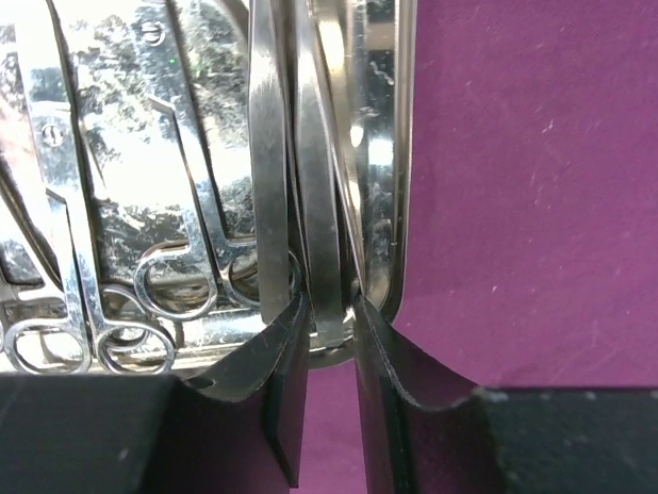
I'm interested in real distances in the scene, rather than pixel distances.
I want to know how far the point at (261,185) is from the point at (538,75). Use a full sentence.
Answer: The real-world distance between the point at (261,185) and the point at (538,75) is approximately 85 millimetres.
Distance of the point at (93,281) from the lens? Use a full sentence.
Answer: The camera sees the point at (93,281) at a depth of 133 millimetres.
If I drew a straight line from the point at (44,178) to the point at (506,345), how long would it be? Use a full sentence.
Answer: The distance separating the point at (44,178) and the point at (506,345) is roughly 173 millimetres.
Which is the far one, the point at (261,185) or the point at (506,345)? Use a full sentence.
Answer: Ranking the point at (261,185) and the point at (506,345) by depth, the farther comes out as the point at (506,345).
